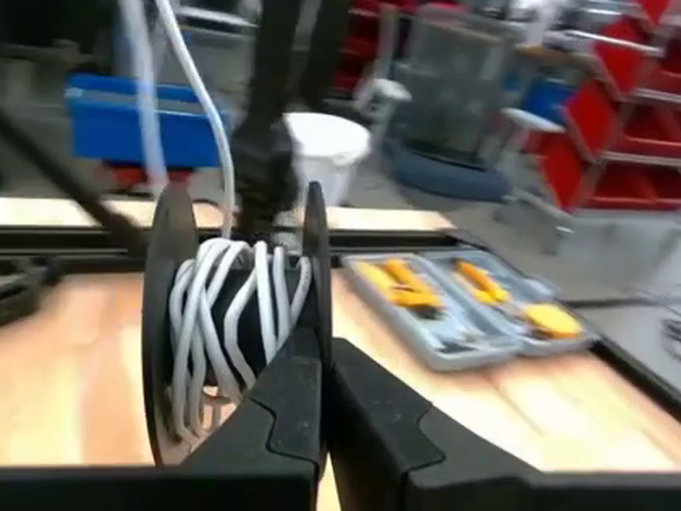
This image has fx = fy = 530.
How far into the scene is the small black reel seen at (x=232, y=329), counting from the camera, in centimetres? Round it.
11 cm.

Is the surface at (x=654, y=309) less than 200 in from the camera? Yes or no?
Yes.

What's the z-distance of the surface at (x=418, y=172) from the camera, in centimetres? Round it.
213 cm.

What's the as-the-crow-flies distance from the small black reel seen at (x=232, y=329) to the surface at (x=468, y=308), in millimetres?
562 mm.

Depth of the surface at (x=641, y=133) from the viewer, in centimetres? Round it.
313 cm.

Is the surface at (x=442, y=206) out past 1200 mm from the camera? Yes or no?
Yes.

